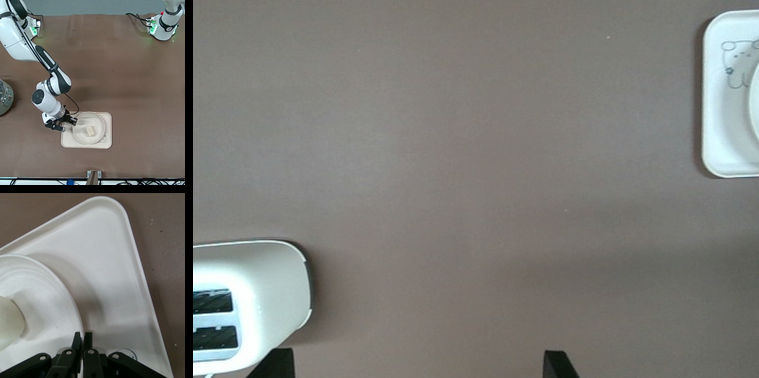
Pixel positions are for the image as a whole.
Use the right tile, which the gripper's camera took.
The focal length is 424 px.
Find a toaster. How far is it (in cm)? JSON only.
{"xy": [201, 311], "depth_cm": 50.3}
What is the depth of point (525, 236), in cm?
60.4
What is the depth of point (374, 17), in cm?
58.5
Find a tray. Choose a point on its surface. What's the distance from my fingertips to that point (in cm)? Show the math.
Where the fingertips would meet: at (418, 376), depth ~ 16.4 cm
Tray: at (726, 114), depth ~ 57.8 cm
Forward = object depth - fingertip depth = 57.8 - 16.4 = 41.4 cm
Right of the fingertips ~ 39.9 cm
Down from the fingertips ~ -20.2 cm
Total distance = sqrt(forward**2 + right**2 + down**2) = sqrt(41.4**2 + 39.9**2 + (-20.2)**2) = 60.9 cm
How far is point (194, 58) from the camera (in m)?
0.597
